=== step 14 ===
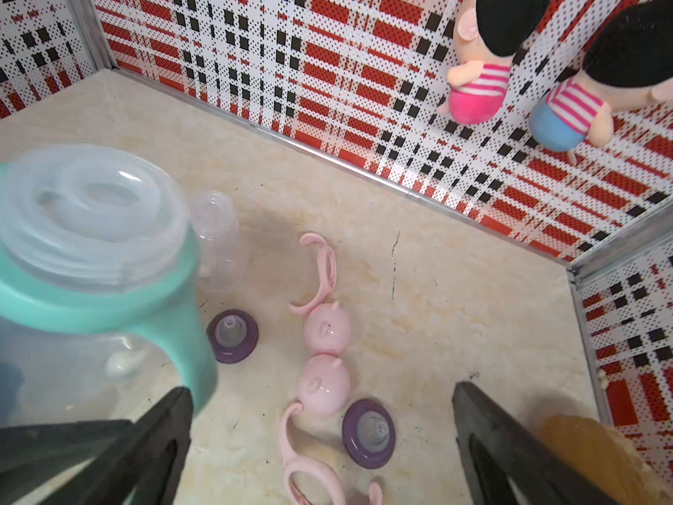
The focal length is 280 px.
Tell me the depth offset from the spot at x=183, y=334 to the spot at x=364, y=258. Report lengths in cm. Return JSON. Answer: {"estimate_cm": 42.0}
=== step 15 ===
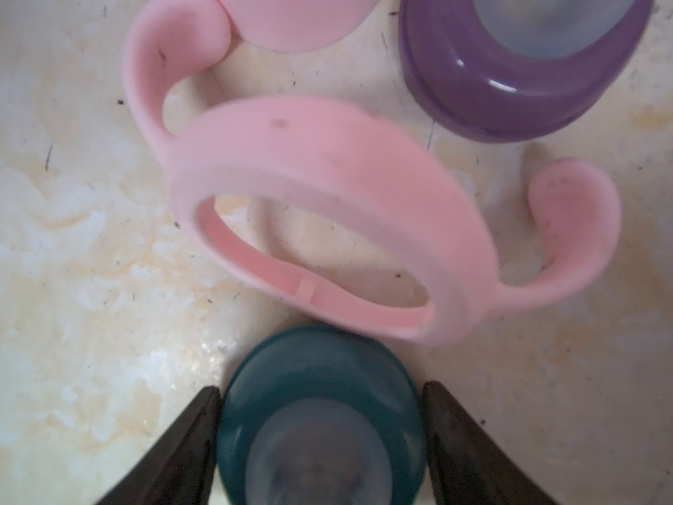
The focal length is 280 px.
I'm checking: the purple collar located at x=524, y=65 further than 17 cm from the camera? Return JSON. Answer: {"estimate": false}
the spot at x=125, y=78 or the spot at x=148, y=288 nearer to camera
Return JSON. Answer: {"estimate": "spot at x=125, y=78"}
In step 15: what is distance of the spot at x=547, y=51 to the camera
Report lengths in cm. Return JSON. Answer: {"estimate_cm": 7.7}
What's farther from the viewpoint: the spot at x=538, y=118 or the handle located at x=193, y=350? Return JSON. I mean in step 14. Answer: {"estimate": "spot at x=538, y=118"}
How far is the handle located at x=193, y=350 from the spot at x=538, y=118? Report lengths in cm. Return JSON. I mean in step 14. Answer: {"estimate_cm": 53.1}
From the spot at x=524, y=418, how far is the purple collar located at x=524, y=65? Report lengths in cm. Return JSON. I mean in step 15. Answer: {"estimate_cm": 10.5}
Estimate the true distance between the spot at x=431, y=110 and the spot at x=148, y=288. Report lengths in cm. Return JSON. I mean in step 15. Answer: {"estimate_cm": 11.2}
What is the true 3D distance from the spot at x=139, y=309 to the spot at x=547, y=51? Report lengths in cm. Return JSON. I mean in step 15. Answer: {"estimate_cm": 14.4}
